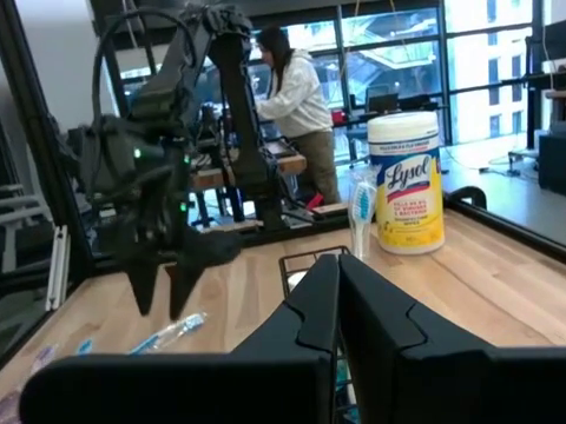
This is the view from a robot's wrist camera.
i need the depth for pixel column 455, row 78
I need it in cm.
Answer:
472.9 cm
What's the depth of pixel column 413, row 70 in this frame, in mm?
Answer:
4696 mm
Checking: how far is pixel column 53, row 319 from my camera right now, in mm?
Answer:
596 mm
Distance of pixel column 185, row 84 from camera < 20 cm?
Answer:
no
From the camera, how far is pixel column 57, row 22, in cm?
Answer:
343.9 cm
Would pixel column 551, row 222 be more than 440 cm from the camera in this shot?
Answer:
no
